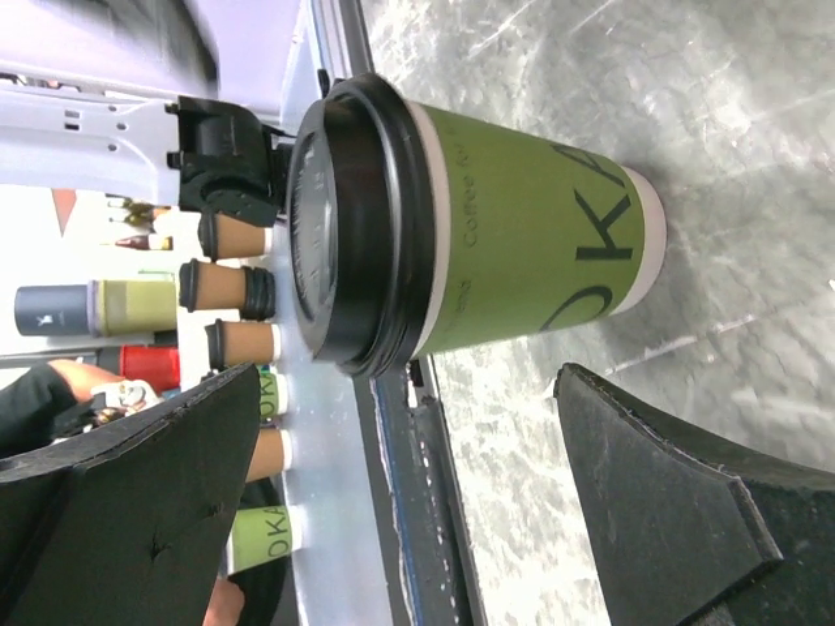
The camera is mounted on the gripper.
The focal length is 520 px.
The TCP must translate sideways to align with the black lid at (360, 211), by one centimetre to the left.
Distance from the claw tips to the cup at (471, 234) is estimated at five centimetres.
